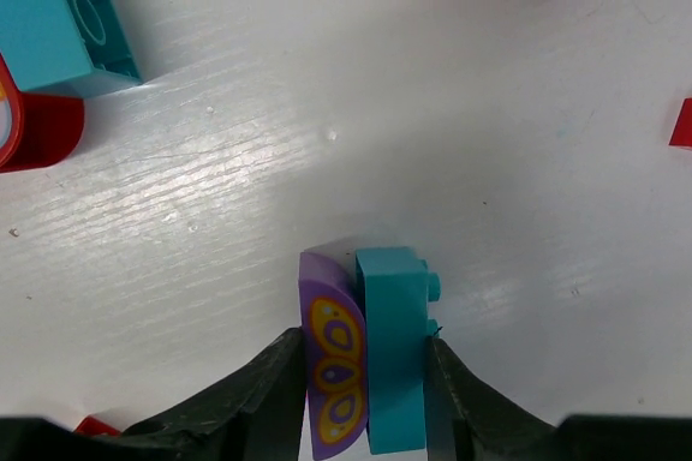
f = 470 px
Input: If the image is cropped to the columns between its right edge and the small teal brick at <63, 47>'s center, is the lego at <397, 282>'s center inside the crop?
Output: Yes.
Input: If the lego at <397, 282> were pushed toward the left edge of the photo, would it get horizontally farther from the small teal brick at <63, 47>?
Output: No.
